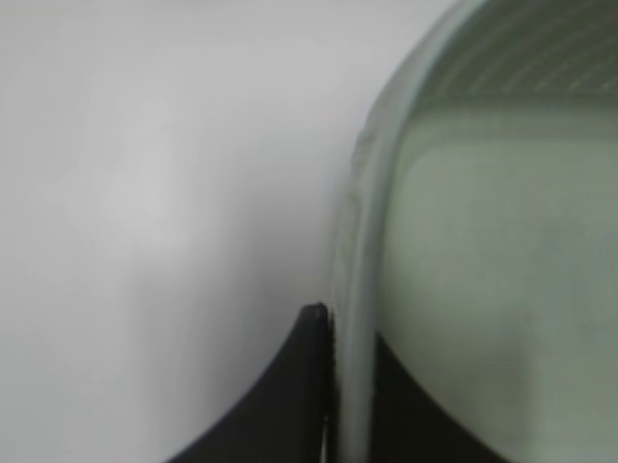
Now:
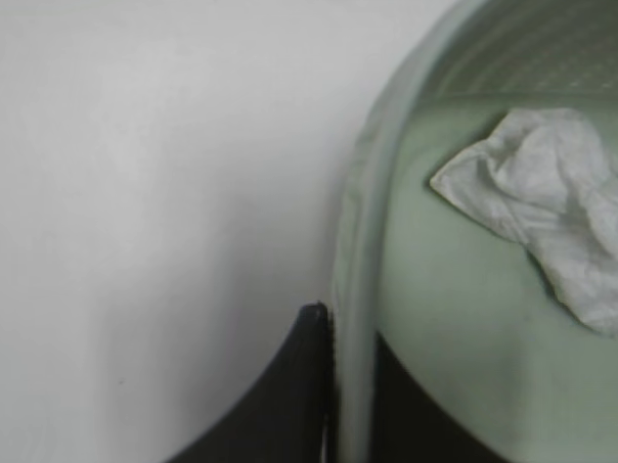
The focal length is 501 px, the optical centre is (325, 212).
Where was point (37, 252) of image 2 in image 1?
[36, 379]
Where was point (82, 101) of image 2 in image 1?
[59, 246]
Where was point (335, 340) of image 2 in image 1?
on the gripper
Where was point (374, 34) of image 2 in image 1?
[305, 149]
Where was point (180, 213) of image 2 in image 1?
[153, 327]
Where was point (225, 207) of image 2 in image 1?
[192, 317]
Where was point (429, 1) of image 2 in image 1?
[350, 114]
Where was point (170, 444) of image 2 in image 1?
out of view
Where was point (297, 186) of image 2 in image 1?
[253, 289]
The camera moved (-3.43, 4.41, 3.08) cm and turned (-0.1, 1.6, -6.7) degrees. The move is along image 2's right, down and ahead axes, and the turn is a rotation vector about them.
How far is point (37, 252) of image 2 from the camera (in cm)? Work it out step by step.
In image 1: (36, 379)
Lens distortion: small
Corrected for the turn = (36, 379) rotated by (0.1, -1.6, 6.7) degrees = (-1, 345)
Shift in y = 345 - 252 = 93 px
Pixels from centre = 345 - 212 = 133 px
Depth = (focal length * move down - pixels from centre * move ahead) / shift = (501 * 4.41 - 133 * 3.08) / 93 = (2209.41 - 409.64) / 93 = 1799.77 / 93 = 19.4 cm
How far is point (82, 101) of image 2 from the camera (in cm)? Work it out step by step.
In image 1: (59, 246)
Lens distortion: small
Corrected for the turn = (59, 246) rotated by (0.1, -1.6, 6.7) degrees = (39, 213)
Shift in y = 213 - 101 = 112 px
Pixels from centre = 213 - 212 = 1 px
Depth = (focal length * move down - pixels from centre * move ahead) / shift = (501 * 4.41 - 1 * 3.08) / 112 = (2209.41 - 3.08) / 112 = 2206.33 / 112 = 19.7 cm
